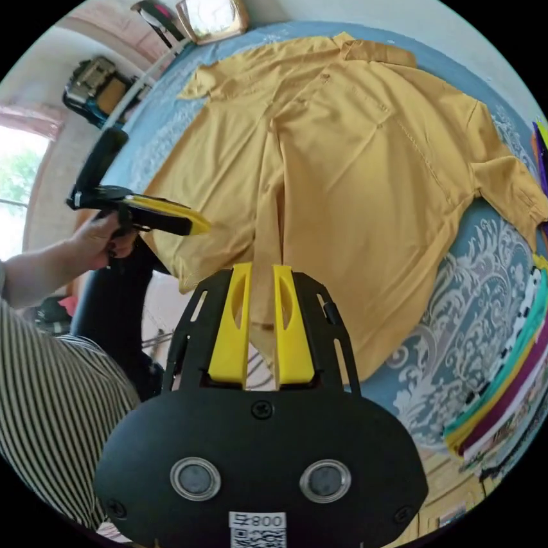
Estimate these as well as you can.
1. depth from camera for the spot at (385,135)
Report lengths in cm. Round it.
19 cm
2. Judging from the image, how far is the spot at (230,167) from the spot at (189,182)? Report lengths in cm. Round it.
10 cm
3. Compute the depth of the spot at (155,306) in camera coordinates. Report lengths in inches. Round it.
45 in
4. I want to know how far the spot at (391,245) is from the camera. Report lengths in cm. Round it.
20 cm
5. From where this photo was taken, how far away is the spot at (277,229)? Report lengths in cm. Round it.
27 cm
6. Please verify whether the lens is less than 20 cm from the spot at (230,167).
no
